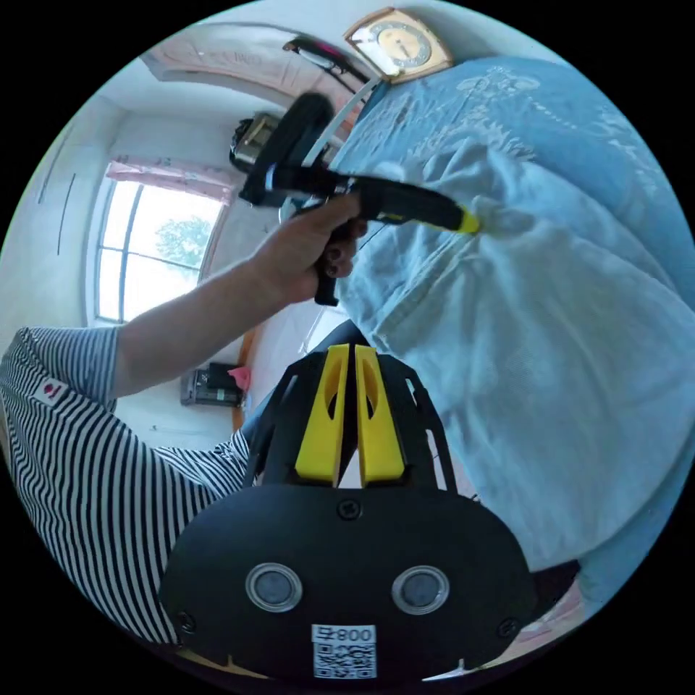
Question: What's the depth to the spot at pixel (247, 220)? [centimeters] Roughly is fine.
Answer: It's roughly 254 centimeters from the lens.

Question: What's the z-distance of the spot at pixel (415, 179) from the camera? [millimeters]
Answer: Looks like 252 millimeters.

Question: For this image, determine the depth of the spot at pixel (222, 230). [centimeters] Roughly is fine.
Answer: I'd say 245 centimeters.

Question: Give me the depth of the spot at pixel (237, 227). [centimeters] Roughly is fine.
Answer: About 253 centimeters from the camera.

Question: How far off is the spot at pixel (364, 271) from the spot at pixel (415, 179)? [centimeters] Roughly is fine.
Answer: Roughly 18 centimeters.

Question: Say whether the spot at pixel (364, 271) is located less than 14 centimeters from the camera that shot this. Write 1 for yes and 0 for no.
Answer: 0

